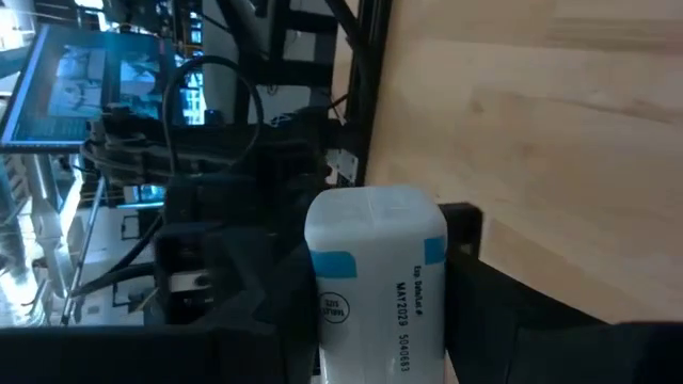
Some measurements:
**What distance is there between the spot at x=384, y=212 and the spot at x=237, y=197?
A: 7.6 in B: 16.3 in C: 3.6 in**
A

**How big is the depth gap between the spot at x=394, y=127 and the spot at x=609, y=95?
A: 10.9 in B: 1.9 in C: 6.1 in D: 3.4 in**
A

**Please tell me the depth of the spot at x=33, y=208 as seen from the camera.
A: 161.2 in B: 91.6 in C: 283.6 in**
A

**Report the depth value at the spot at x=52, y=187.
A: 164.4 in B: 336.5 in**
A

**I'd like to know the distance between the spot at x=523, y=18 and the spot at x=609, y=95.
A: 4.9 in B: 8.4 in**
A

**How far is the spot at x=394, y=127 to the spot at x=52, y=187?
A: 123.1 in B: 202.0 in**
B

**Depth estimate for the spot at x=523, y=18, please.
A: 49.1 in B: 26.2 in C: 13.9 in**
C

